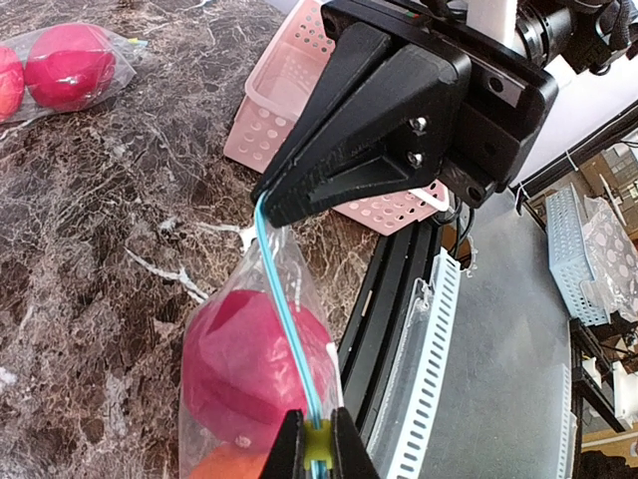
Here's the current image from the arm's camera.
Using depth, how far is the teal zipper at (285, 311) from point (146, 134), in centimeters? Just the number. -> 24.3
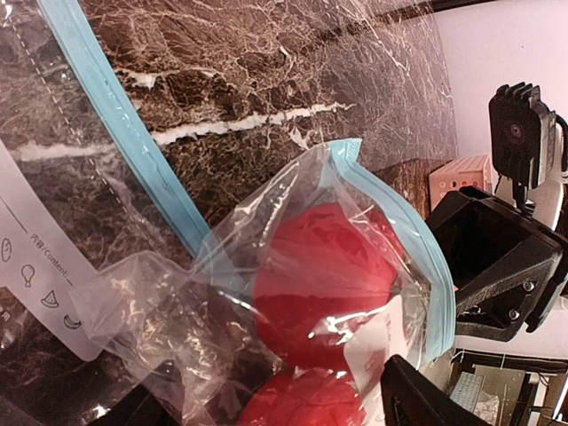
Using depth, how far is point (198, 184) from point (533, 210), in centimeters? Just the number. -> 19.8
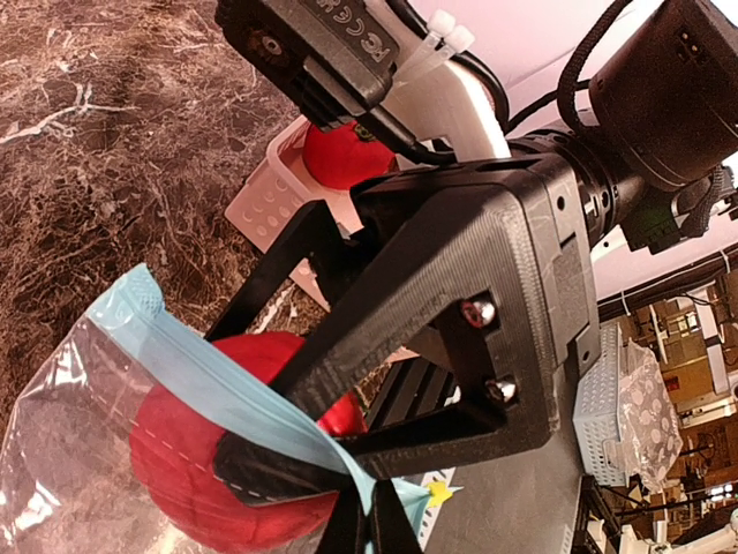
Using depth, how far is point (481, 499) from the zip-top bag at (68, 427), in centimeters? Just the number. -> 39.0
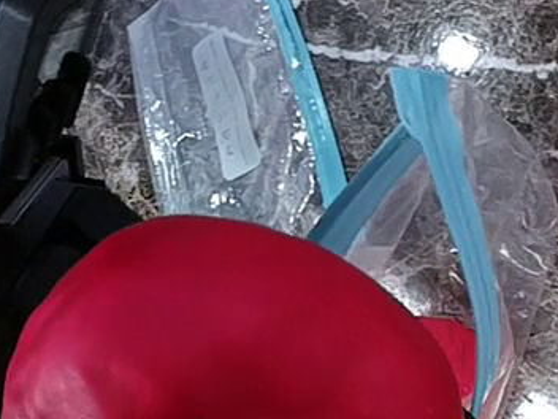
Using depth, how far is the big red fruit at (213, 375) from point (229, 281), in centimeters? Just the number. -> 1.3
